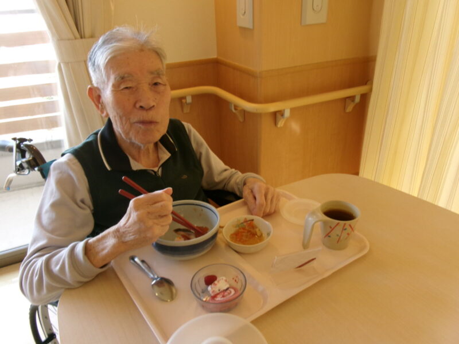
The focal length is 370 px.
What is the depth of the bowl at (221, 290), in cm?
65.1
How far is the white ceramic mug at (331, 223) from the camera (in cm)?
78.7
